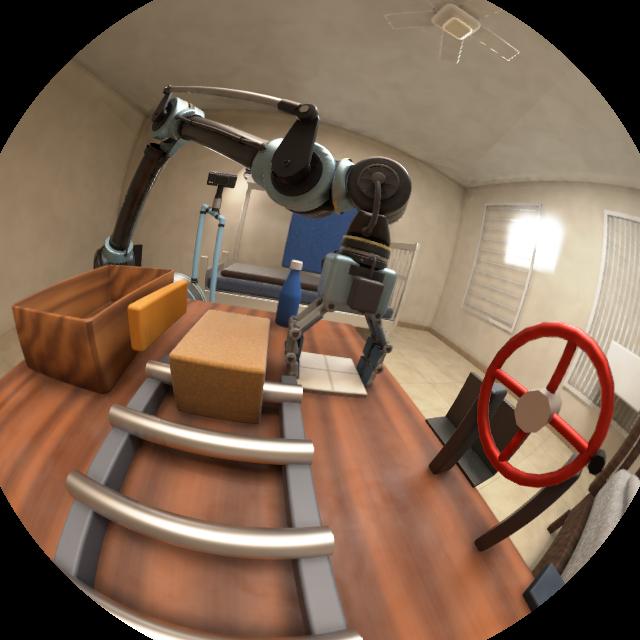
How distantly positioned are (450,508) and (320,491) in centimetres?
12.8

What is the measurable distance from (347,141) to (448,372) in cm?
353.9

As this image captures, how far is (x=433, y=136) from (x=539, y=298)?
2541mm

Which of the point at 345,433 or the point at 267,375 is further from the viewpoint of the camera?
the point at 267,375

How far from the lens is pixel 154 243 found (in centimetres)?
253.0

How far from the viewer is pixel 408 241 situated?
10.592 feet

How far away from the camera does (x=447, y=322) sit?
3.45 metres

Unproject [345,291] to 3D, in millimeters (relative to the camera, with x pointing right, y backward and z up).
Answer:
(29, -246, 33)

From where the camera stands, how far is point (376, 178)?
0.19 metres

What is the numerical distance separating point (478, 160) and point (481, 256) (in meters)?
1.55

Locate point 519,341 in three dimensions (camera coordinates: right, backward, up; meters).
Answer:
(0.134, -0.102, -0.014)

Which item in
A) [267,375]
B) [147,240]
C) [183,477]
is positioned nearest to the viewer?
[183,477]

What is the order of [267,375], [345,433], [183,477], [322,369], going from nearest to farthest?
[183,477]
[345,433]
[267,375]
[322,369]

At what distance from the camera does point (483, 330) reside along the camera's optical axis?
8.667 feet

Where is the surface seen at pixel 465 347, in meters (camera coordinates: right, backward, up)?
(2.351, -2.954, -0.444)

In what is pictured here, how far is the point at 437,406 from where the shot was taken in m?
1.58

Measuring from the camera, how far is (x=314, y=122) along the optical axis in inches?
6.82

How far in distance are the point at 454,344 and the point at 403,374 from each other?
181.4cm

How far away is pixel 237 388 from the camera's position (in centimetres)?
17.6

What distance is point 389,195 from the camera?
198 mm

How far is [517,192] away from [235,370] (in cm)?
402.0

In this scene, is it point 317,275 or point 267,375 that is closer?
point 267,375
